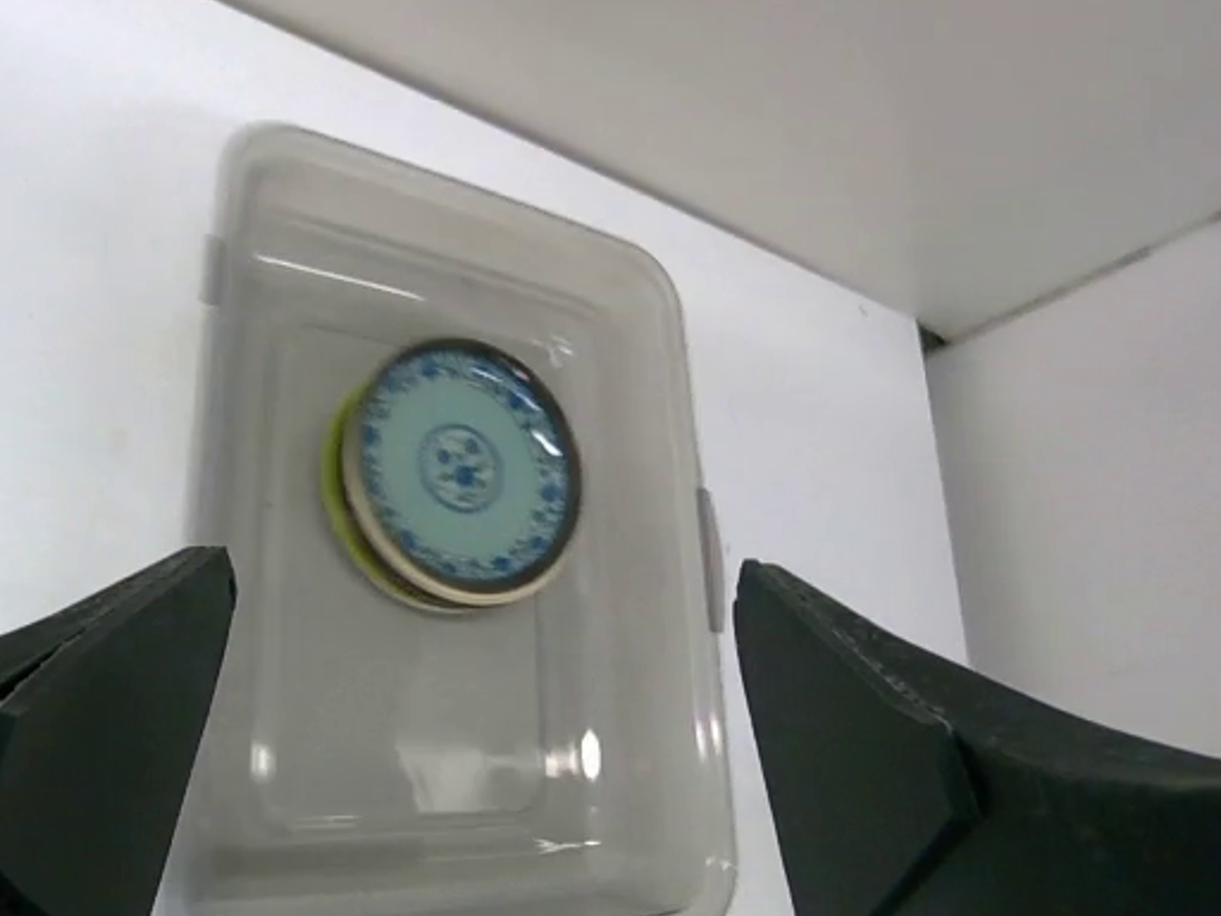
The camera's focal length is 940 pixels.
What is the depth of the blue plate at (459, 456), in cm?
56.6
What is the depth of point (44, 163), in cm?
51.6
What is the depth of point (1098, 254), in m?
0.85
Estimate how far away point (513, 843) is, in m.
0.54
